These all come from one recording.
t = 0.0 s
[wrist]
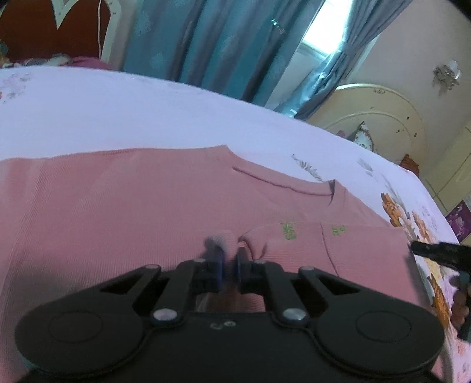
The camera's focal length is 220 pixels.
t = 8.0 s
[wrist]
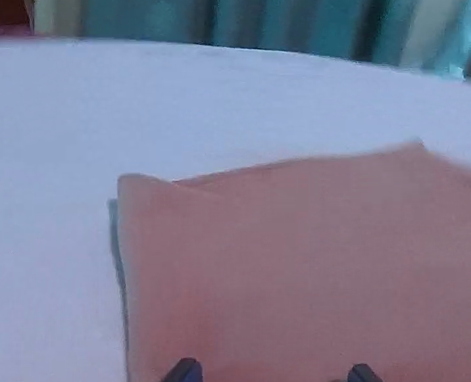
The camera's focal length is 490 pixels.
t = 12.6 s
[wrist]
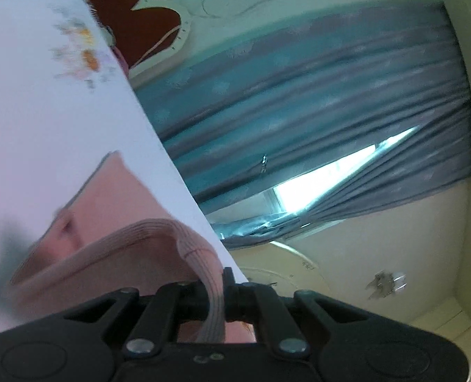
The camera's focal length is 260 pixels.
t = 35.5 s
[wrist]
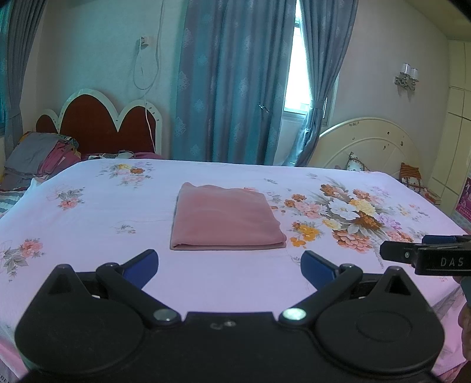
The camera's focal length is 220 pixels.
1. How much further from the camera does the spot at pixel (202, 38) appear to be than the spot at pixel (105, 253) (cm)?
~94.5 cm.
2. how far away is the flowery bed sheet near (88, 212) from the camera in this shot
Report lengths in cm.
~50.0 cm.
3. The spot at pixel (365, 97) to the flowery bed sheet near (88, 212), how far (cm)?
~227.0 cm.
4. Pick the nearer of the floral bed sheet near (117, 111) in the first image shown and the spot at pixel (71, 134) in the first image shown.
The spot at pixel (71, 134) in the first image shown.
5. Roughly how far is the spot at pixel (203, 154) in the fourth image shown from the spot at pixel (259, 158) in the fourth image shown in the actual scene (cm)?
~46.3 cm.
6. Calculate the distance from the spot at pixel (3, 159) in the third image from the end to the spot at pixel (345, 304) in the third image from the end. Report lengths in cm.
~19.3 cm.
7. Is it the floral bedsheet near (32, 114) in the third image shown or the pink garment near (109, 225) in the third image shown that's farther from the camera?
The pink garment.
